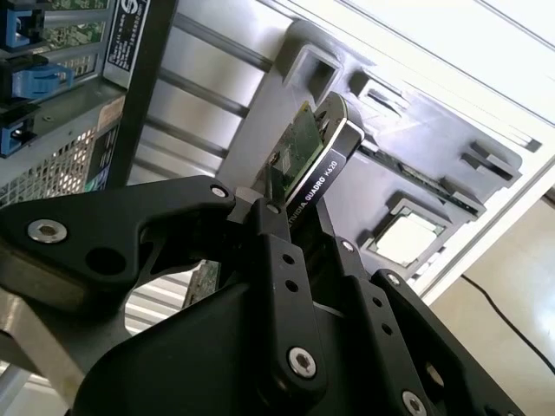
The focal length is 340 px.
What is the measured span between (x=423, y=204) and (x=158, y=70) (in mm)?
237

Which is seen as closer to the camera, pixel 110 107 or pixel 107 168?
pixel 110 107

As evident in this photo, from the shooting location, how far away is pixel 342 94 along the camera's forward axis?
252mm

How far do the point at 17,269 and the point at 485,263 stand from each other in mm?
1650

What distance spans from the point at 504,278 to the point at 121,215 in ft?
5.721

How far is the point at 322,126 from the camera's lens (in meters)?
0.136

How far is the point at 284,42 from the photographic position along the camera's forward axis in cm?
24.0

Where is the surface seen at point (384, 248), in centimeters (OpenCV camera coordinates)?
(9.8, 3.7, 30.9)

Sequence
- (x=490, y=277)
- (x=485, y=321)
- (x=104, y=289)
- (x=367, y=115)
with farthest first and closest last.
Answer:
(x=485, y=321), (x=490, y=277), (x=367, y=115), (x=104, y=289)

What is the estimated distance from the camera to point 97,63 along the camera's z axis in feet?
0.742

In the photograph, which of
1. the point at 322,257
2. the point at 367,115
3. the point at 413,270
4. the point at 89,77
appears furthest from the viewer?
the point at 413,270

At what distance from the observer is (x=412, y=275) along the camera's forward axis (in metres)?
0.347

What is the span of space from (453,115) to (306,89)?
0.114m

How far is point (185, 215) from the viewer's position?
0.313ft

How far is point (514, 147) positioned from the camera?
278 millimetres

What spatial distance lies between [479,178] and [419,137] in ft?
0.222

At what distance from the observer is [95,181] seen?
256mm

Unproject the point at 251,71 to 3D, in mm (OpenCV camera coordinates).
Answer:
(-19, -100, 253)

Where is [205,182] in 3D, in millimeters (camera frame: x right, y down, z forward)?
(-23, -8, 111)

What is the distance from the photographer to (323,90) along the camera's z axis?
220mm

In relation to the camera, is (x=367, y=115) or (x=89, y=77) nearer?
(x=89, y=77)

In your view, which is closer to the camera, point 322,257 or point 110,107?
point 322,257

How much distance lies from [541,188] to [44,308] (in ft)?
1.192
